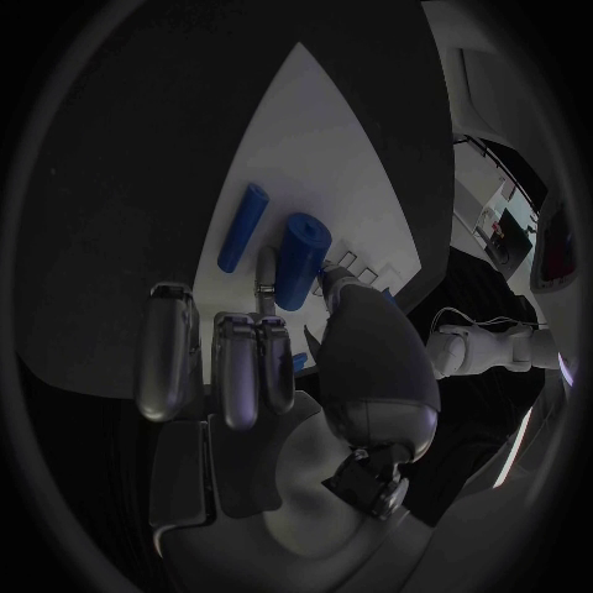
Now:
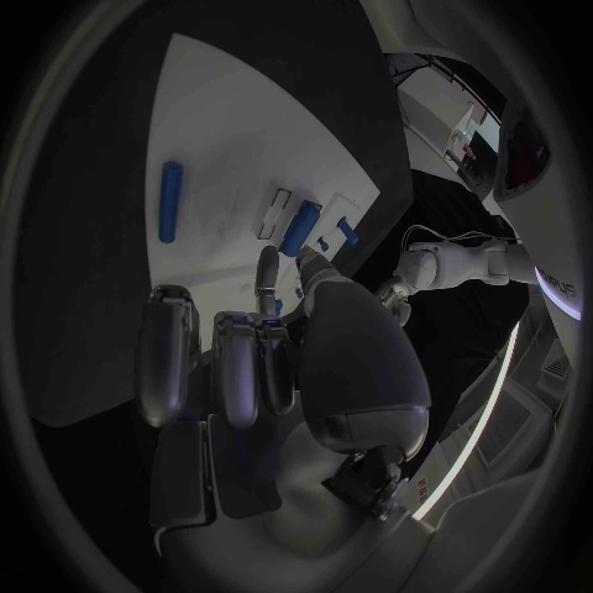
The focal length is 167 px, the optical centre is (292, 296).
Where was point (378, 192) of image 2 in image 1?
[420, 266]
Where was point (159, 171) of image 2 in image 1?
[241, 190]
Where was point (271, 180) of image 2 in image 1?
[341, 239]
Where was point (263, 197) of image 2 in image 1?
[329, 253]
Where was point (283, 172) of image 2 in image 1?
[353, 234]
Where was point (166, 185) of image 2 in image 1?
[246, 209]
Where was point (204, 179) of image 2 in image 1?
[282, 218]
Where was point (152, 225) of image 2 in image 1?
[213, 245]
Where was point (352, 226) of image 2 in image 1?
[393, 295]
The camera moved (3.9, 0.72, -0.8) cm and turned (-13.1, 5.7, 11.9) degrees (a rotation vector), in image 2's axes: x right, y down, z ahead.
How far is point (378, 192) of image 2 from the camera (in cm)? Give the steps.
In image 1: (420, 266)
Lens distortion: too large to triangulate
Depth ≈ 30.5 cm
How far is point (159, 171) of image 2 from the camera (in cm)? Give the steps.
In image 1: (241, 190)
Lens distortion: too large to triangulate
Depth ≈ 8.0 cm
